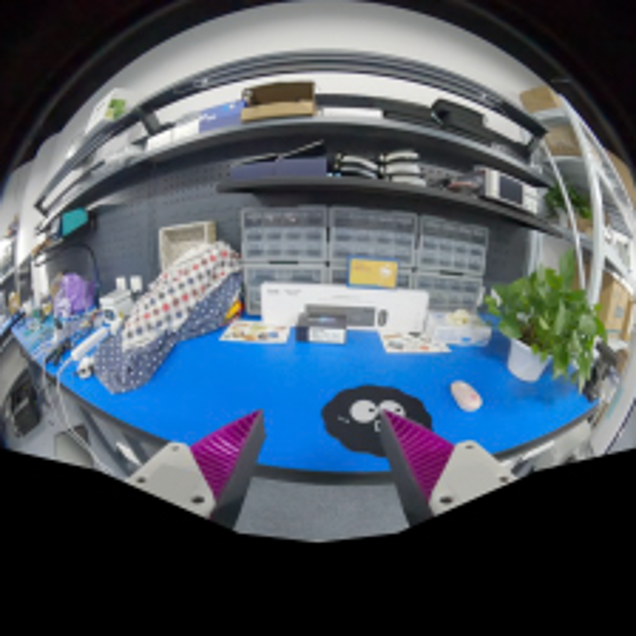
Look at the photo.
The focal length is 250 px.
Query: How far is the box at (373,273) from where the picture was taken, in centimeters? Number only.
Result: 73.0
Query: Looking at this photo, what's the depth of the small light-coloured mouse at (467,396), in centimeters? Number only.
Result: 43.9
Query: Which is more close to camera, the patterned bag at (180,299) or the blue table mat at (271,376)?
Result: blue table mat
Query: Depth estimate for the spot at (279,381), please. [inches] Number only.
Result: 21.6
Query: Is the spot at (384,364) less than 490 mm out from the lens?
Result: nope
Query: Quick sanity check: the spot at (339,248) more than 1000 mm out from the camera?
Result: nope
